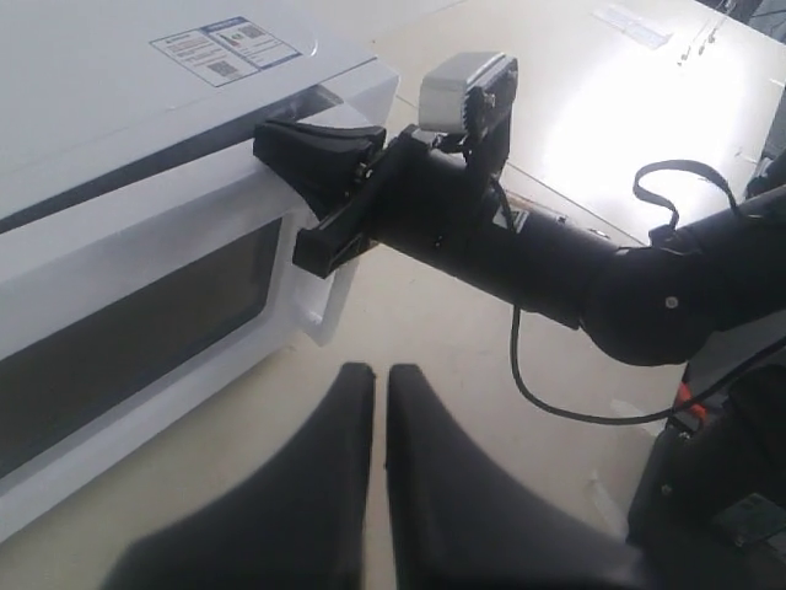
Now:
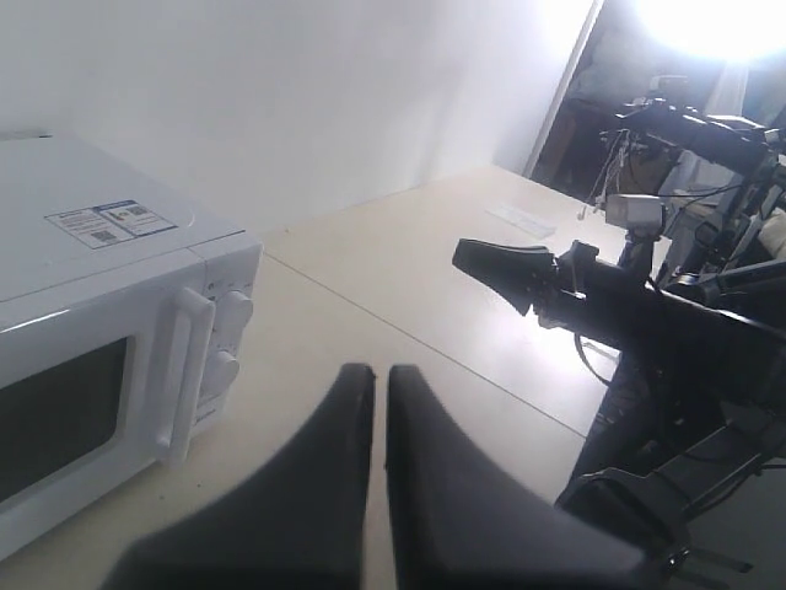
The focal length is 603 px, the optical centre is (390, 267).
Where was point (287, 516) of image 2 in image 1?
on the gripper
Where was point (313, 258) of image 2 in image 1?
[407, 77]
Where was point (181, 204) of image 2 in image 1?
[298, 22]
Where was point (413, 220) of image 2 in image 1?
[511, 27]
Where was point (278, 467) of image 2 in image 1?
on the gripper
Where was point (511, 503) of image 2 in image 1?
on the gripper
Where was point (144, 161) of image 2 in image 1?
out of view
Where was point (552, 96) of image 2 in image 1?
out of view
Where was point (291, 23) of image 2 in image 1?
out of view
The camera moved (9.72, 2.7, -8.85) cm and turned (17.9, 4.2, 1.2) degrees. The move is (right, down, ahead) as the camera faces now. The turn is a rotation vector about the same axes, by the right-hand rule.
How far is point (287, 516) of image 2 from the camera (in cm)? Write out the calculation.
Same point in image 1: it moves with the camera, so can't triangulate
Depth ≈ 6.3 cm
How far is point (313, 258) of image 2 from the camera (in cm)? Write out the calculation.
Same point in image 1: (407, 77)
Lens distortion: small
Corrected for the turn = (407, 77) rotated by (-17.9, -4.2, -1.2) degrees = (361, 271)
Parallax in x = 361 − 313 = 48 px
Pixels from centre = 361 − 390 = -29 px
Depth = (focal length × move right − pixels from centre × move ahead) ÷ parallax = (603 × 9.72 − (-29) × (-8.85)) ÷ 48 = (5861.16 − 256.65) ÷ 48 = 5604.51 ÷ 48 = 116.8 cm
